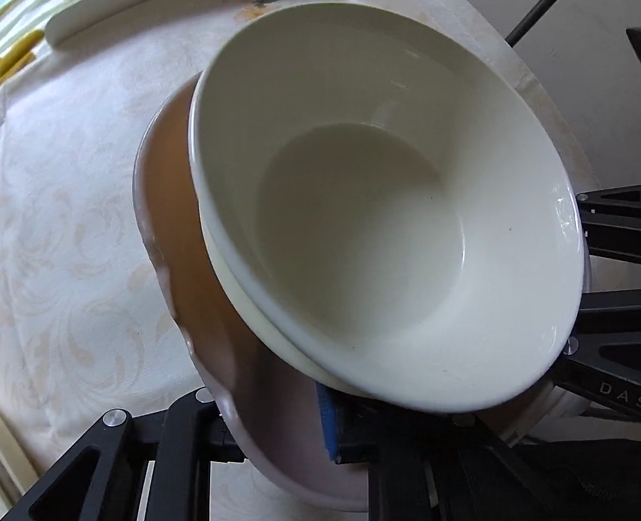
Q: camera to point (75,342) distance pls
Measure in centimetres.
A: Close to 10.1 cm.
Q: Compute the depth of point (34,338) in camera coordinates. Measure in centimetres.
A: The camera is 9.5 cm from point (34,338).
Q: What distance separates point (346,475) from the camera (centimetres)?
A: 6.7 cm from the camera.
